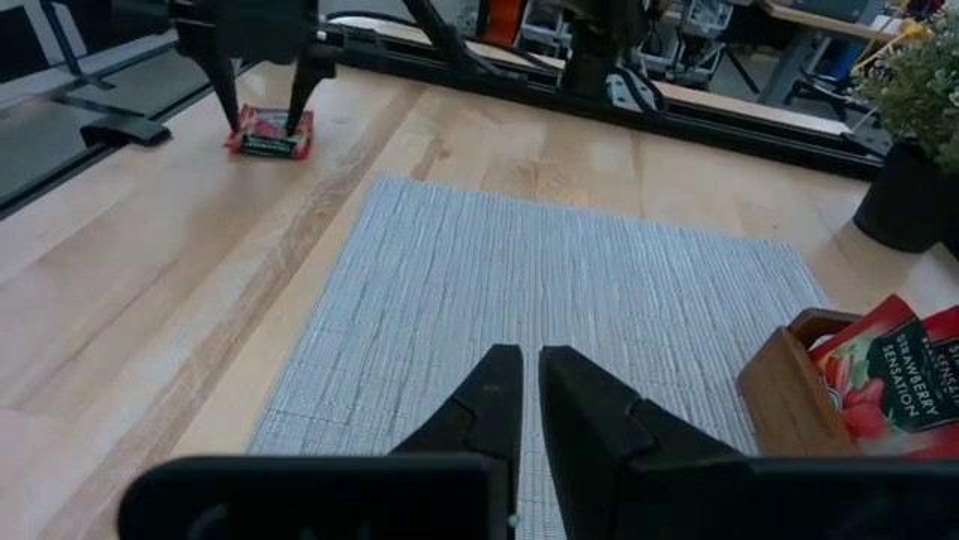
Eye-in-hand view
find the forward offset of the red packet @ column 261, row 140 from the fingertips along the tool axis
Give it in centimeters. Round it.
31 cm along the approach axis.
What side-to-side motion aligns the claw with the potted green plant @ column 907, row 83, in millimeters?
309 mm to the right or so.
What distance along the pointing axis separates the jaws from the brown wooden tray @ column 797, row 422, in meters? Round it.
Roughly 0.10 m ahead of the tips.
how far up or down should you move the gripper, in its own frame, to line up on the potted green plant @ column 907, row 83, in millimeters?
It's 60 mm up in the gripper's frame.
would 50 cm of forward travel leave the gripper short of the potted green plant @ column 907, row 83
no
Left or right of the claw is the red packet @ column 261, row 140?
Left!
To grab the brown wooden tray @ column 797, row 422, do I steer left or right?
Looks like right.
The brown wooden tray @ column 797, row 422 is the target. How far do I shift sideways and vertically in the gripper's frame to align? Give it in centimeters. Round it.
Move 15 cm to the right and 10 cm down.
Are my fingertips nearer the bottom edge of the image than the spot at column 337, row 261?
Yes.
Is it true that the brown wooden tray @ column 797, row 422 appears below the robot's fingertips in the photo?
Yes.
